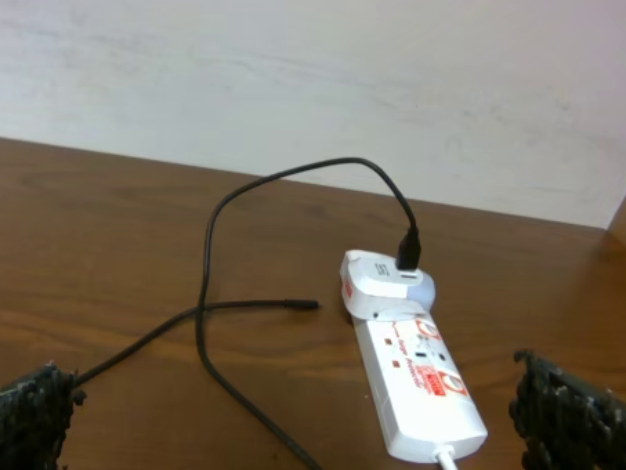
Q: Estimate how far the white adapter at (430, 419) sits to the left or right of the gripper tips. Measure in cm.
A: Right 9.0 cm.
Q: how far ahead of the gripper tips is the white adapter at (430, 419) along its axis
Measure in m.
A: 0.135 m.
